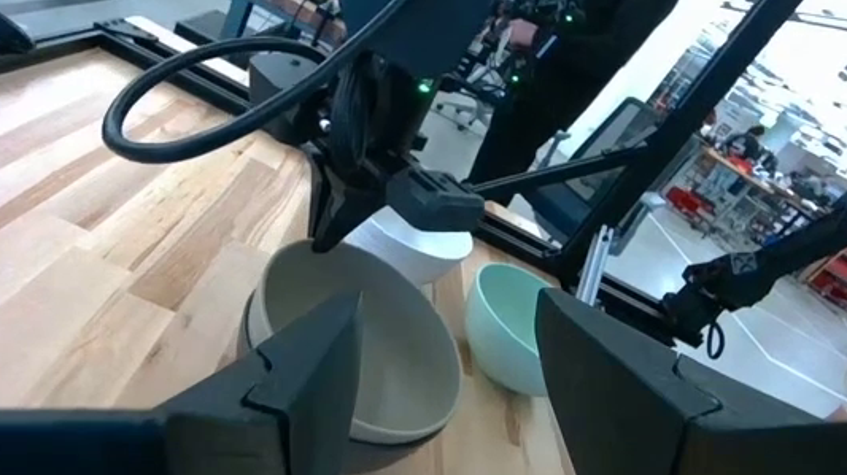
Estimate how far the black bowl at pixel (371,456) sits to the left or right of the gripper tips.
[A] right 1.3 inches [B] left 1.3 inches
[B] left 1.3 inches

After a 10 inches push forward along its pointing axis, is the end effector still shy of the black bowl?
[A] No [B] Yes
[A] No

